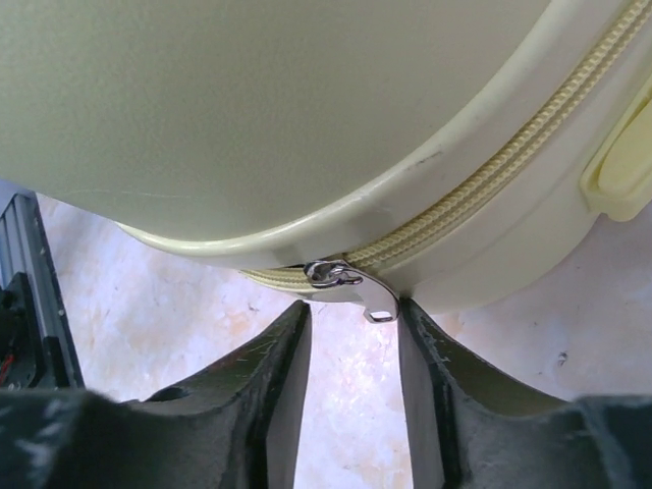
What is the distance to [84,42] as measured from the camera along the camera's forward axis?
0.219 feet

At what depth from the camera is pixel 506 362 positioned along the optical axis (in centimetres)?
19.8

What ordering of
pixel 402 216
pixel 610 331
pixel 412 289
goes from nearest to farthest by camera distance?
pixel 402 216, pixel 412 289, pixel 610 331

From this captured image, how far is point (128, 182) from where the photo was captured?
3.64 inches

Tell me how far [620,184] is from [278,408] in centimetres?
10.7

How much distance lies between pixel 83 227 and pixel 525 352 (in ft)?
1.756

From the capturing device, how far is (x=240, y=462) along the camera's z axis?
7.1 centimetres

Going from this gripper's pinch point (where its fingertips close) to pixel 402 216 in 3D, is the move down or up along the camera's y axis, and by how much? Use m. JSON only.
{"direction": "up", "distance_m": 0.028}

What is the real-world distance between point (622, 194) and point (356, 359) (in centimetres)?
17.1

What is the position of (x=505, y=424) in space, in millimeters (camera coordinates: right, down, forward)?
(20, 20, 46)

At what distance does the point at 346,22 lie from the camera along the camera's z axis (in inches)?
2.70

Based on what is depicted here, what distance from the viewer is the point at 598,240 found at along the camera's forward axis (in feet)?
0.616

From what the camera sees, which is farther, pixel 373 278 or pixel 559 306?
pixel 559 306

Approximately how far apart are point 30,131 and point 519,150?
0.097 meters

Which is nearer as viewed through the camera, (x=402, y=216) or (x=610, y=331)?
(x=402, y=216)

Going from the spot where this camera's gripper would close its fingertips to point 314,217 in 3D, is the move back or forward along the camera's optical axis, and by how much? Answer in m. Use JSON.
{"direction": "back", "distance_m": 0.045}

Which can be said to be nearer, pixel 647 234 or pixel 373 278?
pixel 373 278

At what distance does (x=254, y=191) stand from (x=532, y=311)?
15.6cm

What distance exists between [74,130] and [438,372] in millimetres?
80

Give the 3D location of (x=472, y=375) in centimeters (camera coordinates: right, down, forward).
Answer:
(2.8, 2.5, 8.2)

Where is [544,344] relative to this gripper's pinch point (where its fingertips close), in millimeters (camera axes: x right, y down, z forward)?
(89, 24, 41)

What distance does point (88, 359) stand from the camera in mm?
449

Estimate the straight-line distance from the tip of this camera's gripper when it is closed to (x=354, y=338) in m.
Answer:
0.113

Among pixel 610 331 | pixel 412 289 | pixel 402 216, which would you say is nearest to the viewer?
pixel 402 216

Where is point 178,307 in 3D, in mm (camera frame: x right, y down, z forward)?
(-122, 52, 379)

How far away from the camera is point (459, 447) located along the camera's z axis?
2.66 inches

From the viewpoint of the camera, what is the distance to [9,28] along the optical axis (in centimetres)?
6.6
